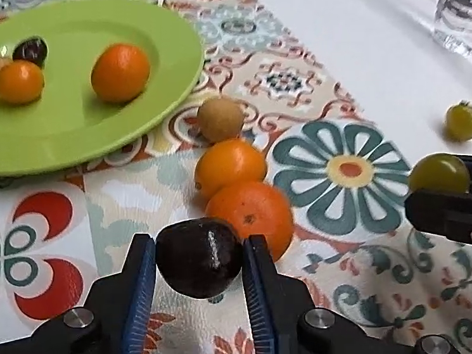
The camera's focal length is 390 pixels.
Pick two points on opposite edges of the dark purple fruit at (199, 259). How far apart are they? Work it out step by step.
Actual size ≈ 2.6 cm
Edges: (199, 219), (199, 298)
Apparent size = 298 − 219 = 79 px
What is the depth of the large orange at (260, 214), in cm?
17.0
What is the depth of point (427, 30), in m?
0.36
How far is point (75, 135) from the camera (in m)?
0.22
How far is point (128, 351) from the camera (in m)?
0.07
